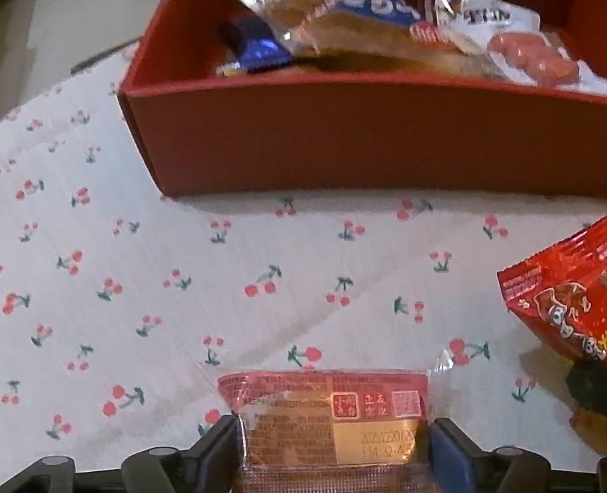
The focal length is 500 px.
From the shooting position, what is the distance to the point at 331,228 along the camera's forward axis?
230 mm

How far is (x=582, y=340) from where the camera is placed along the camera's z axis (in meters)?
0.142

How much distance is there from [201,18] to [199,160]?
12.5 centimetres

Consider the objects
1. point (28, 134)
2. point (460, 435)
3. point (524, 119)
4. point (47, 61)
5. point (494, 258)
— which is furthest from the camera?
point (47, 61)

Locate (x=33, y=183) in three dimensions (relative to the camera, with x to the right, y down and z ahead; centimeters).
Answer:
(-15.9, -4.2, 26.0)

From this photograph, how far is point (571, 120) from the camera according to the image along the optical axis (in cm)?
19.1

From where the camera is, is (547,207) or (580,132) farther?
(547,207)

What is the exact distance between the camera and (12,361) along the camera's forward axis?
0.199 meters

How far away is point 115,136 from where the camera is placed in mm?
276

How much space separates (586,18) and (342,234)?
260mm

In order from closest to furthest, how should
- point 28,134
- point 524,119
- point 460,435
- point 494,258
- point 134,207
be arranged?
point 460,435
point 524,119
point 494,258
point 134,207
point 28,134

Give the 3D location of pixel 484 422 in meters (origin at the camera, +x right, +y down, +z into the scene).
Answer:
(0.071, 0.068, 0.175)

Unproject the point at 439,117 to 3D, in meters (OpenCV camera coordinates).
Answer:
(0.056, -0.055, 0.198)

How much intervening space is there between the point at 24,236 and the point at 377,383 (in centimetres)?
20.6

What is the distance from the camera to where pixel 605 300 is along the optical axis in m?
0.148

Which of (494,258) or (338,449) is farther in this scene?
(494,258)

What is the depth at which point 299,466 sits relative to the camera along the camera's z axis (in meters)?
0.125

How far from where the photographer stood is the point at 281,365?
0.194 meters

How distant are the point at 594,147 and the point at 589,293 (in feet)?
0.303

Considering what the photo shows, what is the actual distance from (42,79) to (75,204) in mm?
773

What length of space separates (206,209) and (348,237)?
0.232 feet

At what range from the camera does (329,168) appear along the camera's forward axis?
229 mm

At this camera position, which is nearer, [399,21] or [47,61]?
[399,21]
